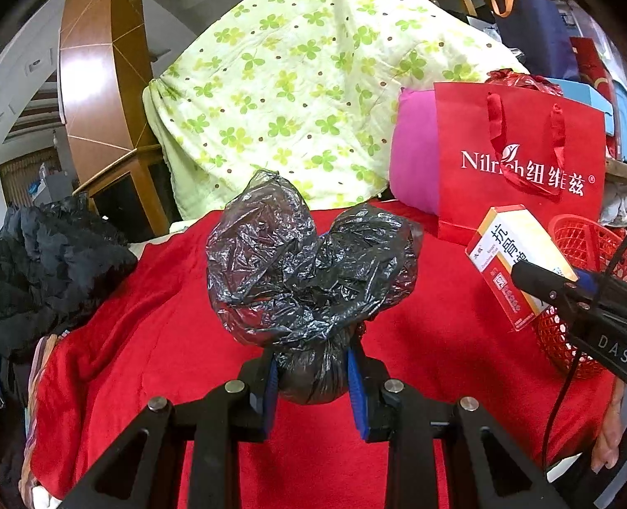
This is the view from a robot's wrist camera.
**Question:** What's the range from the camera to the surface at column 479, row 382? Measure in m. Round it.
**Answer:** 0.22

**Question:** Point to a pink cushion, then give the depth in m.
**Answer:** column 414, row 155, 0.55 m

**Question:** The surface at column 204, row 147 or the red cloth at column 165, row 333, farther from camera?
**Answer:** surface at column 204, row 147

